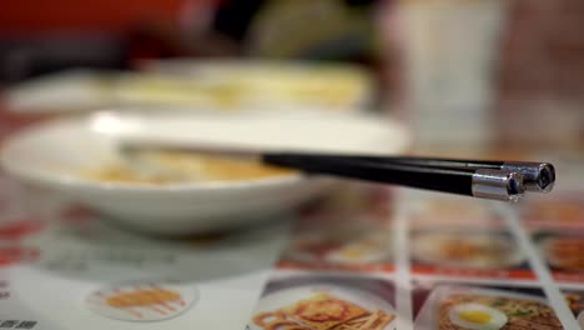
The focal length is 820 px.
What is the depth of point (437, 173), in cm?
29.9
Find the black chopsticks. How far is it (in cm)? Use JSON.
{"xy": [397, 170], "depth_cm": 31.3}
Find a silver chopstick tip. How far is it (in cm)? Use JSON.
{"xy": [498, 185], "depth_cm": 27.9}
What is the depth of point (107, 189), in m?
0.352
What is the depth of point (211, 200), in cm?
35.6
